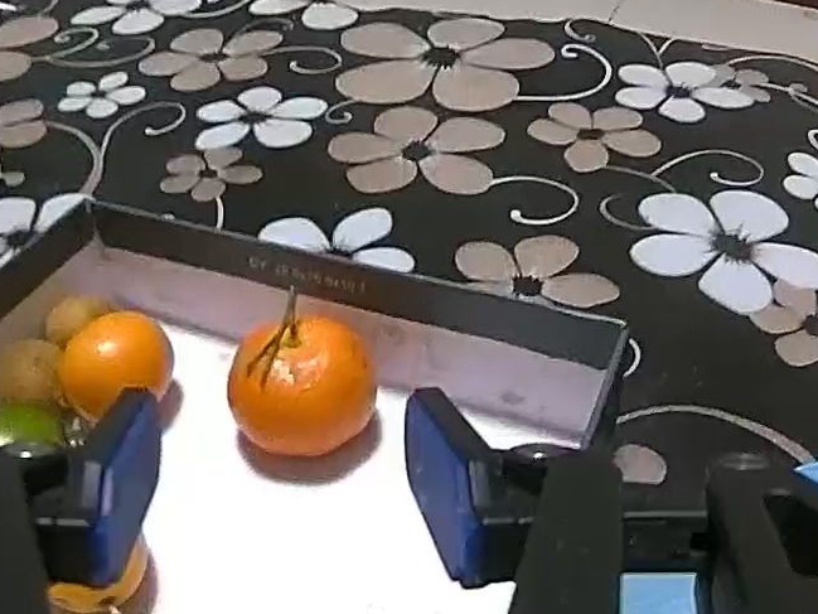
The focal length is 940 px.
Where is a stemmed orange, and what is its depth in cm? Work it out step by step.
Pixel: (301, 387)
Opposite edges: (240, 438), (362, 338)
Size in the image = √((362 − 240)² + (438 − 338)²) = 158 px
Physical size ≈ 4.1 cm
Distance = focal length × physical size ÷ size in the image = 940 × 4.1 ÷ 158 = 24.4 cm
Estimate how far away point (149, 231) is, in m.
0.287
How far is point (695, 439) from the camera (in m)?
0.237
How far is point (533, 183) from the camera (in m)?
0.352
